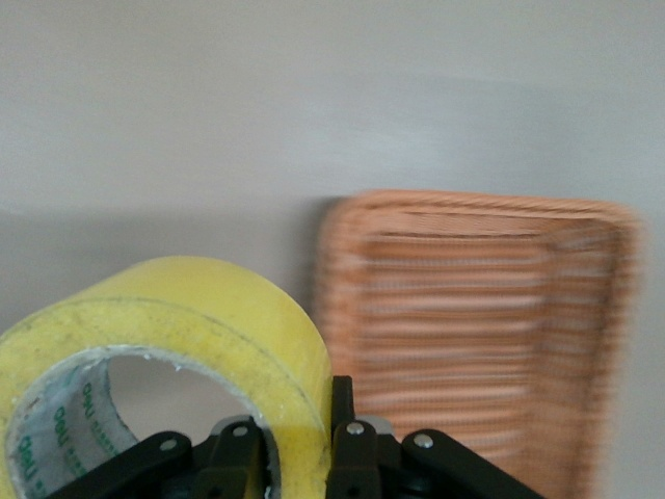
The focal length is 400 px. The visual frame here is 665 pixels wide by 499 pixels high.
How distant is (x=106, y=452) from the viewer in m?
0.146

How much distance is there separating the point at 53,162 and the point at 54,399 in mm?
208

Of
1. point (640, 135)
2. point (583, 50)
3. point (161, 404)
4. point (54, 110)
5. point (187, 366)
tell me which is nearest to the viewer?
point (187, 366)

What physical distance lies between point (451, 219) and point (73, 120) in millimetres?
270

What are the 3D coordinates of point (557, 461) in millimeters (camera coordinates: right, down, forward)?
(195, 184, 349)

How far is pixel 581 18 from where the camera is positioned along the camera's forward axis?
0.320 meters

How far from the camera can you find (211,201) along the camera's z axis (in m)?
0.289

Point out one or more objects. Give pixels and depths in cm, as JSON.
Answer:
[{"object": "empty basket", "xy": [468, 333], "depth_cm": 34.0}, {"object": "tape", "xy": [177, 343], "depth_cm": 10.3}]

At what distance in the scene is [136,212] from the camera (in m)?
0.281

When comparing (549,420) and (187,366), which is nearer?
(187,366)

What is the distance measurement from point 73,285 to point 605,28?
45.6cm

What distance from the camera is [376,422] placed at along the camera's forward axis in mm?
321

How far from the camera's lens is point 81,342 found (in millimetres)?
102

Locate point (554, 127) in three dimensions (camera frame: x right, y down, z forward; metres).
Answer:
(0.182, -0.103, 0.332)

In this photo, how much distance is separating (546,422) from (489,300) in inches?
4.94

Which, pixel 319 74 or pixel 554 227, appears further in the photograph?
pixel 554 227

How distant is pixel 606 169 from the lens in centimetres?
34.7

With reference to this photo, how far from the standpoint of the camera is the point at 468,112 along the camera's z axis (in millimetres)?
316
